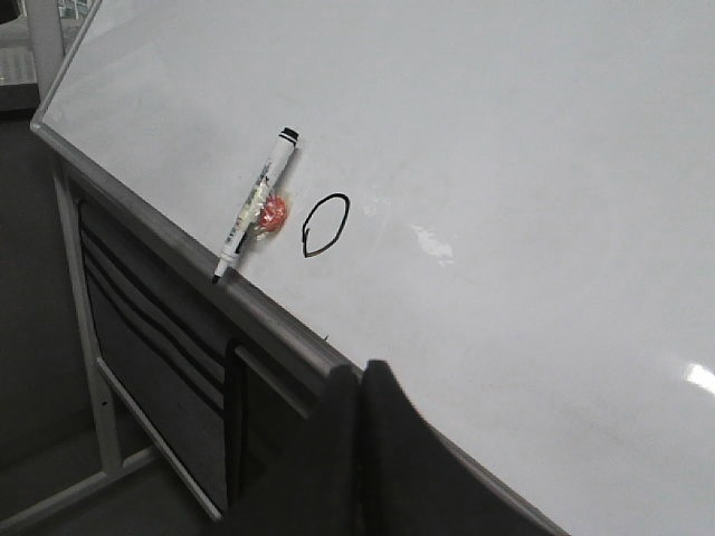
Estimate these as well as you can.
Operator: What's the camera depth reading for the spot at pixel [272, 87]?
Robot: about 489 millimetres
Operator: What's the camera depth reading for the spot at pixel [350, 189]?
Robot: about 413 millimetres
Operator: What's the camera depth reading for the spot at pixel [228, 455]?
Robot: about 643 millimetres
